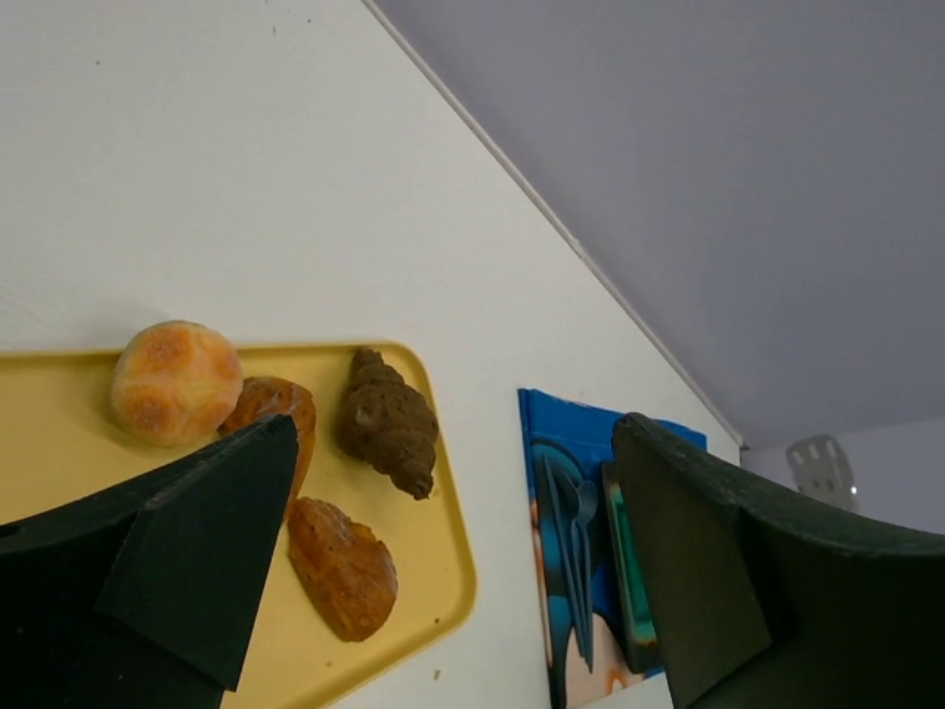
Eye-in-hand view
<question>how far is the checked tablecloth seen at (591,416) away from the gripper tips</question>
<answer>Can't see any checked tablecloth.</answer>
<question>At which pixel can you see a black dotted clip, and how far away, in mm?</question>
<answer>Not found.</answer>
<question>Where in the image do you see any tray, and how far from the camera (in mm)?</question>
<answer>(428,593), 418 mm</answer>
